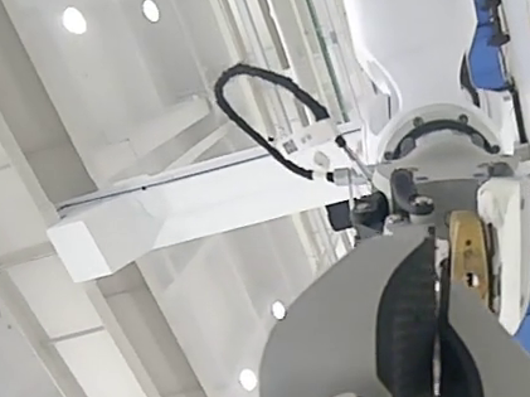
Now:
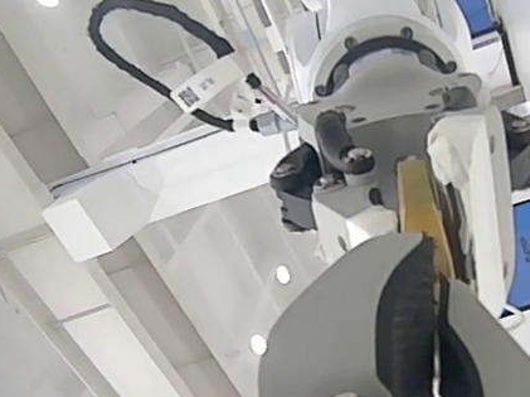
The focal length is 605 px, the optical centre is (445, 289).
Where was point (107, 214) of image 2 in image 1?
[111, 238]
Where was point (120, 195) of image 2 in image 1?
[126, 220]
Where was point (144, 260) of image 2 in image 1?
[142, 286]
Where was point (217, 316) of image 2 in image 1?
[209, 348]
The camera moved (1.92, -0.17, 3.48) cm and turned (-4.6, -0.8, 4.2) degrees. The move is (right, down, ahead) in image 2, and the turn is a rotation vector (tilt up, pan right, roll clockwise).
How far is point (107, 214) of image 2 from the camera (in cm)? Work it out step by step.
Match in image 1: (111, 238)
Lens distortion: too large to triangulate
Depth ≈ 341.0 cm
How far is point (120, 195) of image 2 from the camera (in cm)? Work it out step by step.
Match in image 1: (126, 220)
Lens distortion: too large to triangulate
Depth ≈ 352.4 cm
